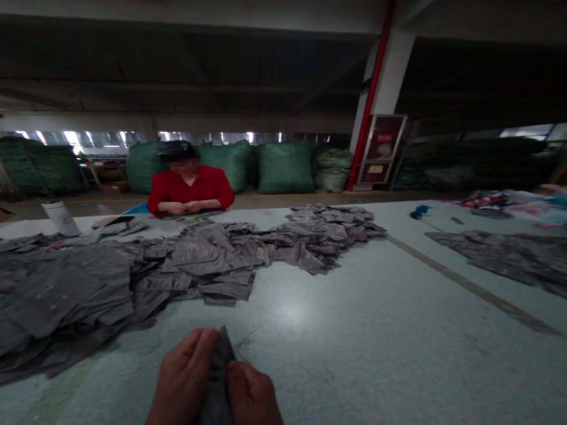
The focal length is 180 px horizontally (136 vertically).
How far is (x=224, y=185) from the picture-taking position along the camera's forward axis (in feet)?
3.747

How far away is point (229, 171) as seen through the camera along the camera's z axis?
440.7cm

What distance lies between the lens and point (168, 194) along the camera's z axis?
102.2cm

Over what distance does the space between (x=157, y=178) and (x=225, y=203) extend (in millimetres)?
456

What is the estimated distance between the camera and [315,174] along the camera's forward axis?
5.317m

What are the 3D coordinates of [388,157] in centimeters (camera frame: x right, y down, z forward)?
(292.2, -206.3, 539.1)

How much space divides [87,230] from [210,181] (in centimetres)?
71.1

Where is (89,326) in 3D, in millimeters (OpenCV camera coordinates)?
(-381, 297, 325)

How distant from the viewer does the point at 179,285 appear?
465 millimetres

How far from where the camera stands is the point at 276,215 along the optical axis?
112.1cm

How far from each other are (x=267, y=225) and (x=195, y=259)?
0.468 metres

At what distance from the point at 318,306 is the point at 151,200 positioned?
3.518 feet

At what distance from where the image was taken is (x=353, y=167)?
16.798ft

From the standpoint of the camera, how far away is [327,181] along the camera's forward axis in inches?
202.55

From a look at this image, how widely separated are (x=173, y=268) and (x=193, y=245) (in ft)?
0.430

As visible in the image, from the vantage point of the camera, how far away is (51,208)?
2.314 ft

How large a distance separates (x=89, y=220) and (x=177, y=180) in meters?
0.583

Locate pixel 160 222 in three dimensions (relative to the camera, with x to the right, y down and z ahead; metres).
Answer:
(-0.683, 0.074, 0.933)
